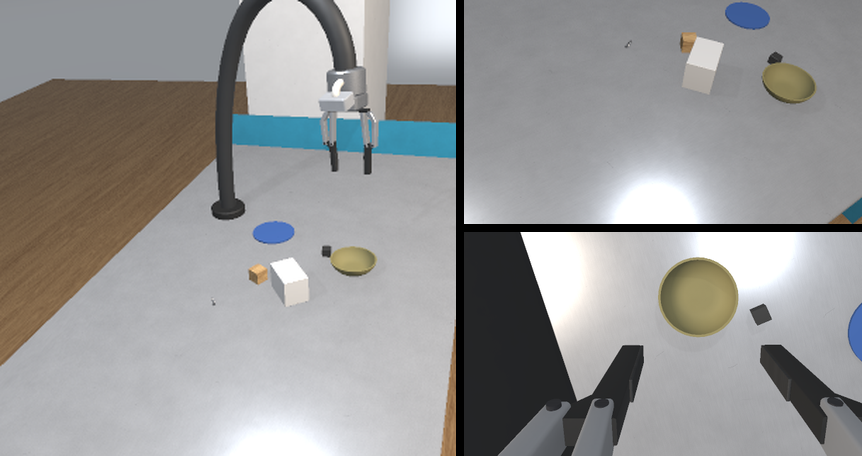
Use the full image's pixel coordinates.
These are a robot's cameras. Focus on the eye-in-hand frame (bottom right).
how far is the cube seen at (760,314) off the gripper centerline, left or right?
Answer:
right 9.0 centimetres
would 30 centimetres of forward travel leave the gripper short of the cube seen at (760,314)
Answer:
no
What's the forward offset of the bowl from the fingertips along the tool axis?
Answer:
22.1 centimetres
